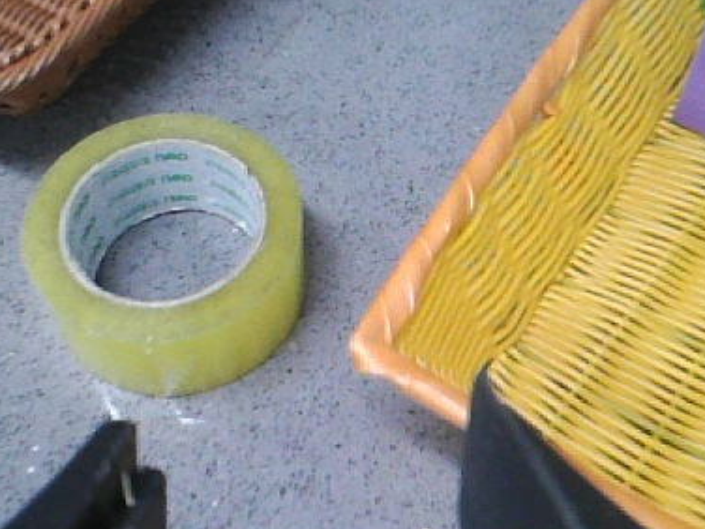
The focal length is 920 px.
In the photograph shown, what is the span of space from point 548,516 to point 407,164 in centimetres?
35.3

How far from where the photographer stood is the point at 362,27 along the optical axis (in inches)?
18.97

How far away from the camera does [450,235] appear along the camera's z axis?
32.8 centimetres

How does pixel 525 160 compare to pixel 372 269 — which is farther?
pixel 372 269

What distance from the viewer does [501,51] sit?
0.473 metres

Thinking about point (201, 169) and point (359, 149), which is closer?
point (201, 169)

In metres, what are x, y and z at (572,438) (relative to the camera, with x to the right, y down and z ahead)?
(0.081, 0.063, 0.350)

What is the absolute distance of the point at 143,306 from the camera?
336mm

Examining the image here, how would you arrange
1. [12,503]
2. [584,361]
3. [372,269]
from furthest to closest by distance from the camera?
[372,269] > [584,361] > [12,503]

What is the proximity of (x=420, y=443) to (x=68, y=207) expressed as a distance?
0.545 feet

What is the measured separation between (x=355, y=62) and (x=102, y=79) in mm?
129

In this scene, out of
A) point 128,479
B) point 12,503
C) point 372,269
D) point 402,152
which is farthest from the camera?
point 402,152

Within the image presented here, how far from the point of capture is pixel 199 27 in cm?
47.9

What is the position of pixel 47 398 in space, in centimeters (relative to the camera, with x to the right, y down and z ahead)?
(-12.3, 5.4, 36.7)

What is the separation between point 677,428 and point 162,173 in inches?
8.97

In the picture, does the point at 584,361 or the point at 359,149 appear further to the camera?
the point at 359,149

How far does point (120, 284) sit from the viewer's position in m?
0.397

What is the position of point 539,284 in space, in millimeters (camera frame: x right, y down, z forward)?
(74, 8, 377)

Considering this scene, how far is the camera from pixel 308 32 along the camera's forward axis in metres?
0.479

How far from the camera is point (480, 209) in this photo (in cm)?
34.3

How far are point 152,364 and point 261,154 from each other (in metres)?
0.096

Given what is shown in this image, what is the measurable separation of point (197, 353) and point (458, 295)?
0.098 meters

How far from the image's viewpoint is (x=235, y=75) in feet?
1.516
